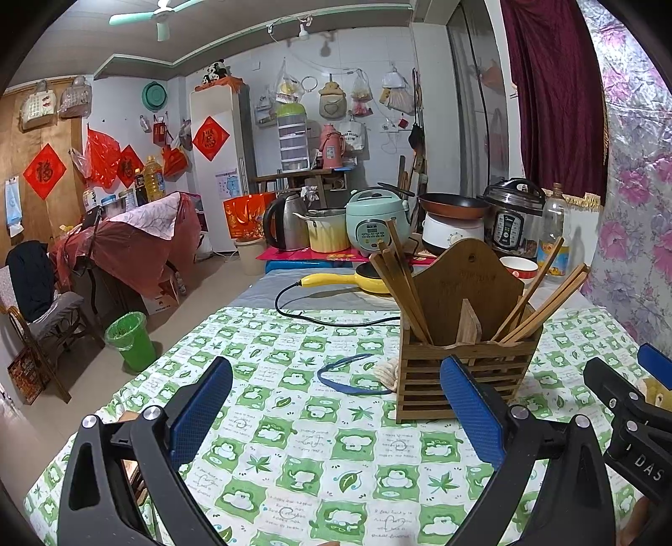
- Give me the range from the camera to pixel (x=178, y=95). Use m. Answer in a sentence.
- The distance between the lens and pixel (x=178, y=95) is 1.92 m.
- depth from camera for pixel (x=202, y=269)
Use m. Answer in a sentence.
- The estimated depth of pixel (x=202, y=269) from the camera is 2.23 m.
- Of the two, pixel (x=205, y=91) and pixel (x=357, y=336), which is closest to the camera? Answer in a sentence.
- Of pixel (x=205, y=91) and pixel (x=357, y=336), the shallower in depth is pixel (x=357, y=336).
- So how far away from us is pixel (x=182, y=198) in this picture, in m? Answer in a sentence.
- Pixel (x=182, y=198) lies at roughly 1.52 m from the camera.
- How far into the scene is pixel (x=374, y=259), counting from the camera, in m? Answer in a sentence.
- The distance from the camera to pixel (x=374, y=259) is 0.18 m.
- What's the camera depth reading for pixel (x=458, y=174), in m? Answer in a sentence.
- In camera coordinates, pixel (x=458, y=174) has a depth of 1.90 m.
